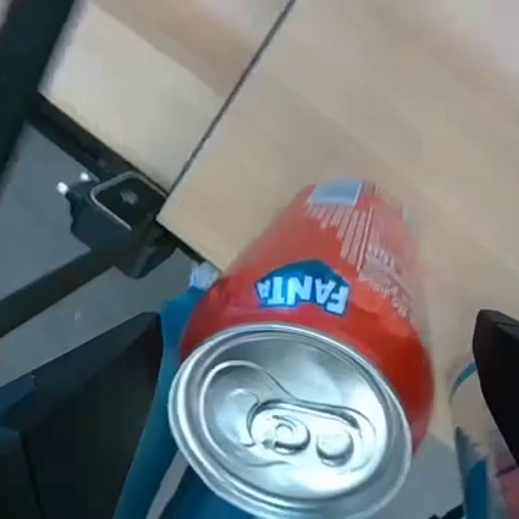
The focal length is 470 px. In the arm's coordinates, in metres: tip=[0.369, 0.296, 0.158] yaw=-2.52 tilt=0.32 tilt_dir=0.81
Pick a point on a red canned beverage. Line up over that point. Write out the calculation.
Red canned beverage: at (302, 398)
Where the gripper would land: (325, 340)
Gap right in the picture ≈ -0.004 m
Gap up in the picture ≈ -0.013 m
Picture right, in the arm's axes = (cos(yaw), sin(yaw)) = (cos(-2.52), sin(-2.52)) = (-0.813, -0.582)
Picture up, in the arm's axes = (-sin(yaw), cos(yaw)) = (0.582, -0.813)
Move = gap right × picture right + gap up × picture up = -0.004 × (-0.813, -0.582) + (-0.013) × (0.582, -0.813) = (-0.004, 0.013) m
Goal = tip + move = (0.369, 0.296) + (-0.004, 0.013) = (0.365, 0.309) m
Length of the move = √((-0.004)² + 0.013²) = 0.014 m
Already lined up (within 0.02 m)? 0.014 < 0.02, so yes
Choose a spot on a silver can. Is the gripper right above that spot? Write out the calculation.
Silver can: at (289, 423)
Where the gripper would land: (325, 340)
Gap right in the picture ≈ -0.006 m
Gap up in the picture ≈ -0.020 m
Picture right, in the arm's axes = (cos(yaw), sin(yaw)) = (cos(-2.52), sin(-2.52)) = (-0.813, -0.582)
Picture up, in the arm's axes = (-sin(yaw), cos(yaw)) = (0.582, -0.813)
Move = gap right × picture right + gap up × picture up = -0.006 × (-0.813, -0.582) + (-0.020) × (0.582, -0.813) = (-0.007, 0.020) m
Goal = tip + move = (0.369, 0.296) + (-0.007, 0.020) = (0.362, 0.316) m
Length of the move = √((-0.007)² + 0.020²) = 0.021 m
Lined up (within 0.02 m)? 0.021 ≥ 0.02, so no
